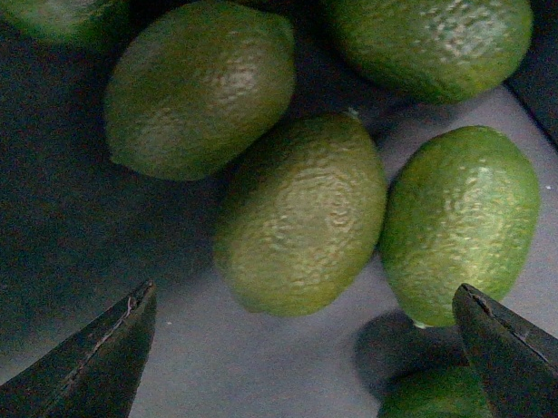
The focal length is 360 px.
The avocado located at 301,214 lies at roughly 13cm from the camera.
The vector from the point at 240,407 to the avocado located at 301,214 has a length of 12cm.
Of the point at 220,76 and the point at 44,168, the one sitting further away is the point at 44,168.
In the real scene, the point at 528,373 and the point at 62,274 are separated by 21cm, point to point.
